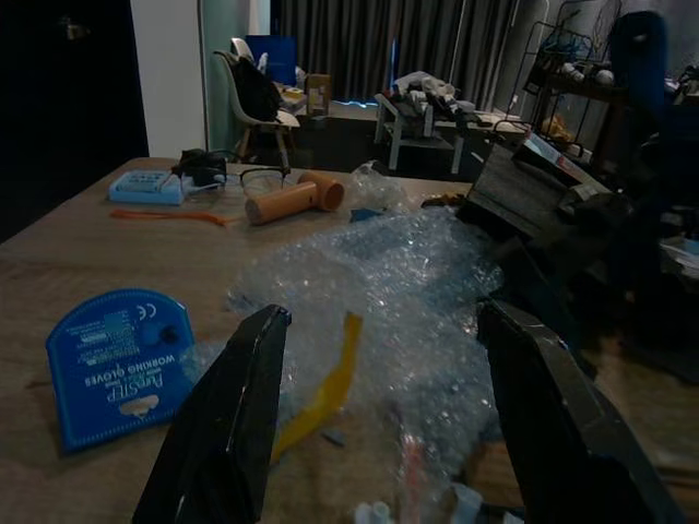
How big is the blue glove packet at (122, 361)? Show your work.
Physical size ≈ 7.9 cm
Endpoints: (112, 291), (133, 432)
Size in pixels = √((133 - 112)² + (432 - 291)²) = 143 px
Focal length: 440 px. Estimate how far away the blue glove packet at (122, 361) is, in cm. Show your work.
Distance = focal length · physical size / size in pixels = 440 · 7.9 / 143 = 24.3 cm
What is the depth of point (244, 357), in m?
0.085
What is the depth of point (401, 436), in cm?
22.8
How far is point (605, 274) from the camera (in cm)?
33.6
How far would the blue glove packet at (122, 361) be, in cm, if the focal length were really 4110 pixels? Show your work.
Distance = focal length · physical size / size in pixels = 4110 · 7.9 / 143 = 227.1 cm
